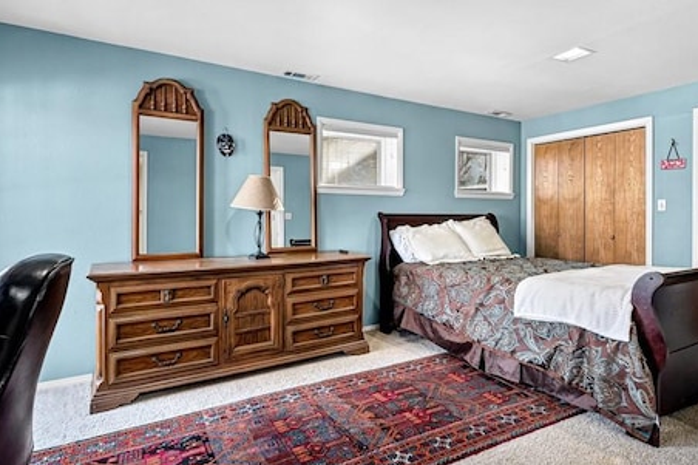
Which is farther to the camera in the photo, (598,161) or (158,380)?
(598,161)

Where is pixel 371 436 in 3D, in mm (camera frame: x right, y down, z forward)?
(113, 1050, 2245)

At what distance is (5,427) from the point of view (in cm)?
114

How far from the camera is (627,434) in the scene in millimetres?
2258

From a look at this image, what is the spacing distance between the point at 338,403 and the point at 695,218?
355 centimetres

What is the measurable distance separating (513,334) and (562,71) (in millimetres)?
2226

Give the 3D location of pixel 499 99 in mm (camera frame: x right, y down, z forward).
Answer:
(1551, -1378, 4373)

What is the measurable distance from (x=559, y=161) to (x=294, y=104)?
3.18 meters

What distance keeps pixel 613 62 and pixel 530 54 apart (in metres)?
0.71

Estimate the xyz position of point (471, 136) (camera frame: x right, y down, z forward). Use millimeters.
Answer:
(1423, -1121, 4936)

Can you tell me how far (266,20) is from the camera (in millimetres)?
2616

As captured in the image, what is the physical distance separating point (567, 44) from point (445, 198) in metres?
2.07

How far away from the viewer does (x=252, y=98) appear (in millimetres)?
3531

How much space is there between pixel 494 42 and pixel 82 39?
286 centimetres

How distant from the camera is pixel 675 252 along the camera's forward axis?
3.97 metres

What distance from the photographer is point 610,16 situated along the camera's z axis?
2536 millimetres

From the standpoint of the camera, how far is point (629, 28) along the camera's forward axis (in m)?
2.70

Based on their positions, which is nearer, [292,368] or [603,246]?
[292,368]

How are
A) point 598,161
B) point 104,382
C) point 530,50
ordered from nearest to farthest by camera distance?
1. point 104,382
2. point 530,50
3. point 598,161

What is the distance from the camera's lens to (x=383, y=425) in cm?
236

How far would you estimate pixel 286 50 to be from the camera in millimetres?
3075

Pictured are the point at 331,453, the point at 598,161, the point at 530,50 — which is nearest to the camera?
the point at 331,453

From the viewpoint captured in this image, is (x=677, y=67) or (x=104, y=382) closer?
(x=104, y=382)
